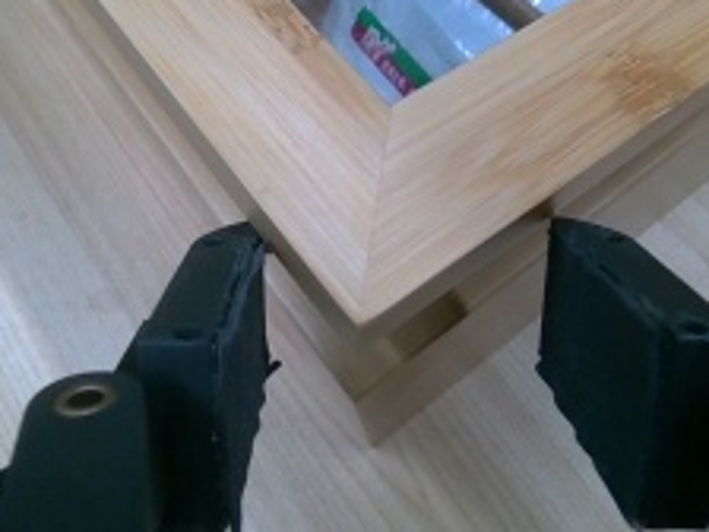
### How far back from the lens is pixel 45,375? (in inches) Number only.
7.9

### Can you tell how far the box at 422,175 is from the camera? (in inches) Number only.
3.7

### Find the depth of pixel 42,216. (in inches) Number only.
8.6

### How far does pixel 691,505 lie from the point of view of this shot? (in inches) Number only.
3.1

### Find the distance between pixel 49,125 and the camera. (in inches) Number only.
9.1

